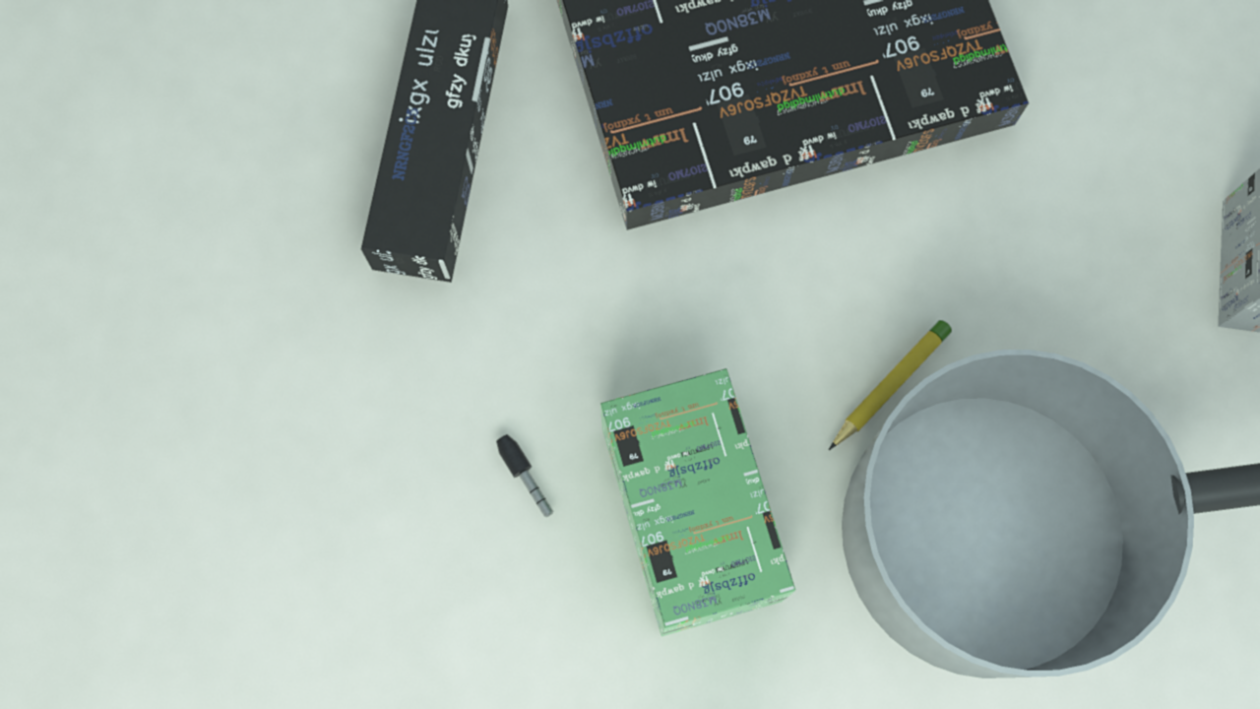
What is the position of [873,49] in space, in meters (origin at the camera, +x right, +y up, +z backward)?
(0.149, 0.186, -0.862)

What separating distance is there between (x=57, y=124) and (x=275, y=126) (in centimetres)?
13.6

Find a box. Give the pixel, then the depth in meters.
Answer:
(695, 502), 0.753 meters

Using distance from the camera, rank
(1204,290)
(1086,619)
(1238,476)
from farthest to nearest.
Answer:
(1204,290) > (1086,619) > (1238,476)

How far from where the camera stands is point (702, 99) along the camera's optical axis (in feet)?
2.799

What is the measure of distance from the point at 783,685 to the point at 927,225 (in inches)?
11.51

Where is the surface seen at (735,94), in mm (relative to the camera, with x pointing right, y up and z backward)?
(64, 157, -854)

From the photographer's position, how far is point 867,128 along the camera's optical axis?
849mm

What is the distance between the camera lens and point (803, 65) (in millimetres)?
859

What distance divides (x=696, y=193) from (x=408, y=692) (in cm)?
33.3

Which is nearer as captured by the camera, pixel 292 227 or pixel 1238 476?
pixel 1238 476

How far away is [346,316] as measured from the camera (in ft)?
2.797

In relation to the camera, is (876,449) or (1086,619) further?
(1086,619)

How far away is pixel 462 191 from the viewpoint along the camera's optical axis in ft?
2.767

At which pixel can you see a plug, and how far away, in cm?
(522, 471), 81.9 cm

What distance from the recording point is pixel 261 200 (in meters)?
0.871

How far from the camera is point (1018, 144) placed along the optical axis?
0.883 meters

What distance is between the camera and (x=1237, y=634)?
2.645 feet

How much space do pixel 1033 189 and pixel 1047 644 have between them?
0.277 m
